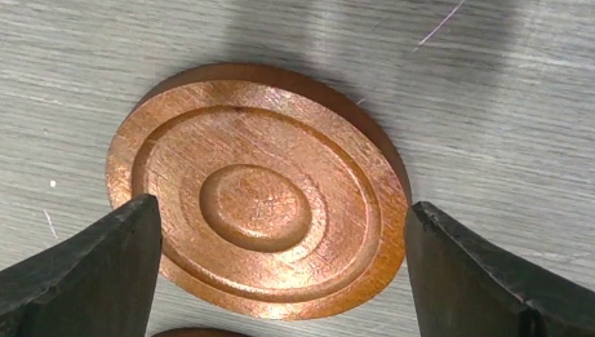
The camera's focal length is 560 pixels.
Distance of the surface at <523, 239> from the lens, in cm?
19.4
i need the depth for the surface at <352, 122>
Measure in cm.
16.9
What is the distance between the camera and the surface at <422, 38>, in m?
0.157
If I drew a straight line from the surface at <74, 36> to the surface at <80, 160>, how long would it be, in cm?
5.4
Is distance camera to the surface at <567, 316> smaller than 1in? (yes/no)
no
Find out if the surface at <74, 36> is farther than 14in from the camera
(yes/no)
no
